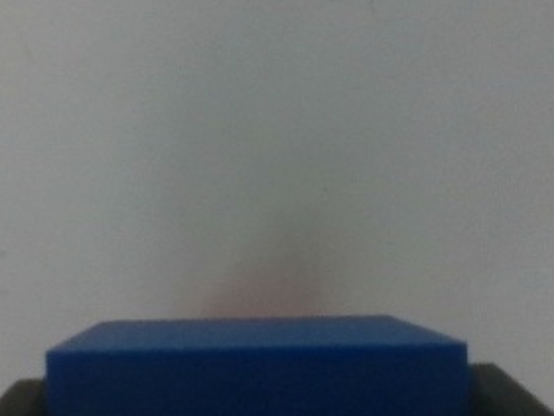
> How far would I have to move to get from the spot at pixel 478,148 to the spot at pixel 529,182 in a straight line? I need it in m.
That's roughly 0.020 m.
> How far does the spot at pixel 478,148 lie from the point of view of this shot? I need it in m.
Approximately 0.299 m.
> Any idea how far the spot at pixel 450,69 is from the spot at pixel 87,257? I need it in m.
~0.136 m
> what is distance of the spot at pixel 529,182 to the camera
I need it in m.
Somewhere near 0.298 m.
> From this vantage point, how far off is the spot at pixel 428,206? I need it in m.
About 0.295 m from the camera.
